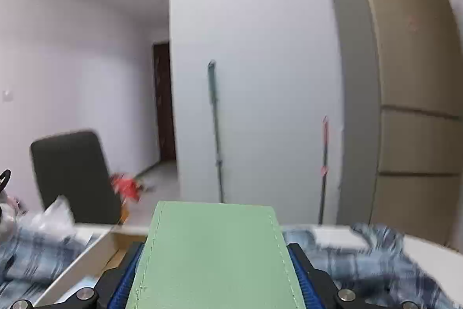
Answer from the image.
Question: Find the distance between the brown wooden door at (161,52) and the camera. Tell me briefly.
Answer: 3660 mm, roughly.

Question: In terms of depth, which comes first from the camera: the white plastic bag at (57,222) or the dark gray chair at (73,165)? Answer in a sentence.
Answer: Pretty sure it's the white plastic bag.

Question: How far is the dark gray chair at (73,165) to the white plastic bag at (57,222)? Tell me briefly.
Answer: Around 646 mm.

